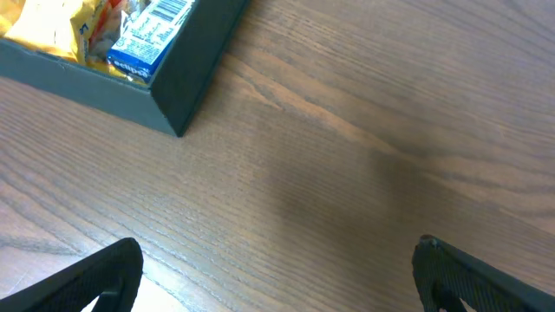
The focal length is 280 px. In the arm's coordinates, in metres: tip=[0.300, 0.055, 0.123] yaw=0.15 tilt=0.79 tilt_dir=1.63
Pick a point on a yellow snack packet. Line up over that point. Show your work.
Yellow snack packet: pixel (53, 29)
Spot straight below the gripper: (259, 258)
Gap right in the picture ≈ -0.143 m
Gap up in the picture ≈ 0.140 m
Picture right, in the arm's axes = (cos(yaw), sin(yaw)) = (cos(0.15), sin(0.15)) = (0.989, 0.149)
Picture up, in the arm's axes = (-sin(yaw), cos(yaw)) = (-0.149, 0.989)
Move = gap right · picture right + gap up · picture up = -0.143 · (0.989, 0.149) + 0.140 · (-0.149, 0.989) = (-0.162, 0.117) m
Target = tip + move = (0.300, 0.055) + (-0.162, 0.117) = (0.138, 0.172) m
Length of the move = √((-0.162)² + 0.117²) = 0.200 m
Already lined up (within 0.02 m)? 0.200 ≥ 0.02, so no
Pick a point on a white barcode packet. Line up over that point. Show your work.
White barcode packet: pixel (135, 55)
Spot straight below the gripper: (259, 258)
Gap right in the picture ≈ -0.090 m
Gap up in the picture ≈ 0.128 m
Picture right, in the arm's axes = (cos(yaw), sin(yaw)) = (cos(0.15), sin(0.15)) = (0.989, 0.149)
Picture up, in the arm's axes = (-sin(yaw), cos(yaw)) = (-0.149, 0.989)
Move = gap right · picture right + gap up · picture up = -0.090 · (0.989, 0.149) + 0.128 · (-0.149, 0.989) = (-0.108, 0.113) m
Target = tip + move = (0.300, 0.055) + (-0.108, 0.113) = (0.192, 0.168) m
Length of the move = √((-0.108)² + 0.113²) = 0.156 m
Already lined up (within 0.02 m)? 0.156 ≥ 0.02, so no
